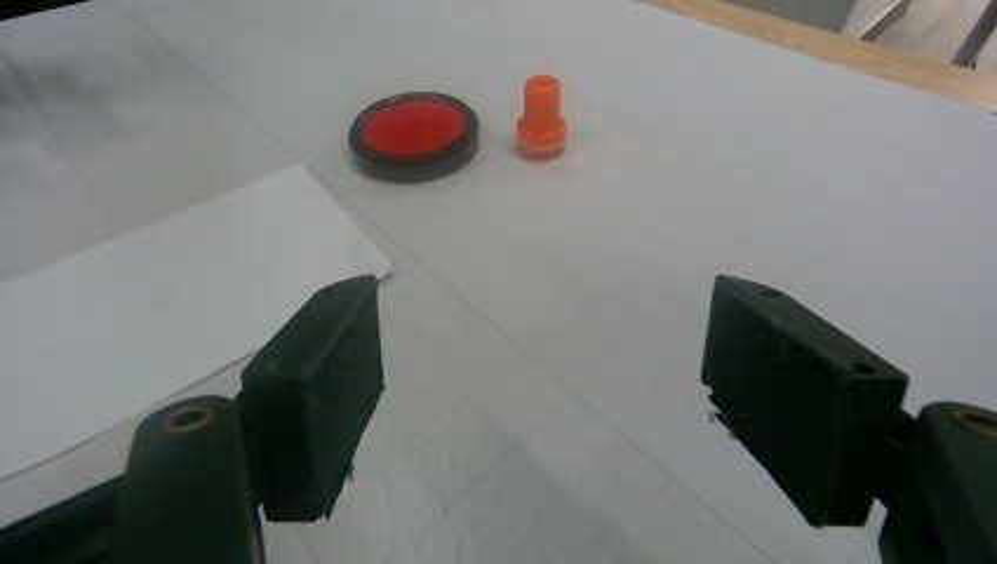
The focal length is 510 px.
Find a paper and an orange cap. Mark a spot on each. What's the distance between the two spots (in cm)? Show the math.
Paper: at (154, 309), depth: about 21.0 cm
Orange cap: at (542, 128), depth: about 25.8 cm
Offset in the image plane: about 18.7 cm
Depth offset = 25.8 - 21.0 = 4.8 cm
Distance = sqrt(offset in the image plane^2 + depth offset^2) = sqrt(18.7^2 + 4.8^2) = 19.3 cm
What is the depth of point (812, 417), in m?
0.072
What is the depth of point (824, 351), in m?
0.071
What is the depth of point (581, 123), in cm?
29.0
